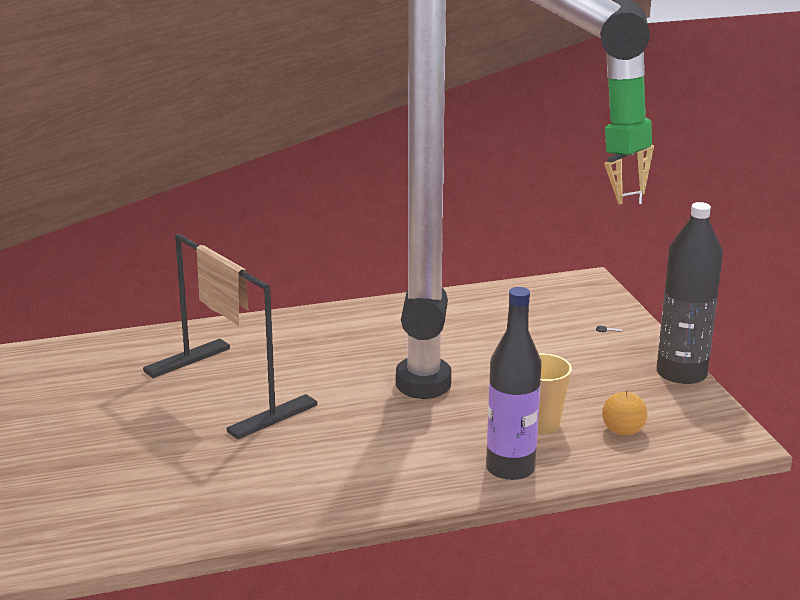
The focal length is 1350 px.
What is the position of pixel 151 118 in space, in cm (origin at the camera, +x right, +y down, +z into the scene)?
(-88.4, -64.6, 478.8)

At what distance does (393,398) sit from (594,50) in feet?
15.202

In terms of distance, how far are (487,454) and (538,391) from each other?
0.138 meters

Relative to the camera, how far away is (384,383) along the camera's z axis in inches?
90.33

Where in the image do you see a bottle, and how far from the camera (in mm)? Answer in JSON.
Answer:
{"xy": [514, 395], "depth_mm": 1974}

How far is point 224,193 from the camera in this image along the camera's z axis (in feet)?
16.163

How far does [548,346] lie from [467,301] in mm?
223

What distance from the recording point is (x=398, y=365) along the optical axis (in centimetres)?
228.0

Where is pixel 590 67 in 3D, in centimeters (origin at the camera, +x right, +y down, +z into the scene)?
(89.5, -109.2, 632.1)

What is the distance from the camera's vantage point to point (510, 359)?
1.958 metres

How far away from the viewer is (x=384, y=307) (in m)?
2.545

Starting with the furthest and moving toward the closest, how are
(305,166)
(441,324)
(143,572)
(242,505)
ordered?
(305,166) → (441,324) → (242,505) → (143,572)

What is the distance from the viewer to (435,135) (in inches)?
81.09

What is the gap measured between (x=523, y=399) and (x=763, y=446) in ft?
1.408

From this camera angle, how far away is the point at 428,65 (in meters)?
2.006

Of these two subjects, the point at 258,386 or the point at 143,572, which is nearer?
the point at 143,572

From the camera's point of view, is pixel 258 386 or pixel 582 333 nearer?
pixel 258 386

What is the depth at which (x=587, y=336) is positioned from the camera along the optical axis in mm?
2448
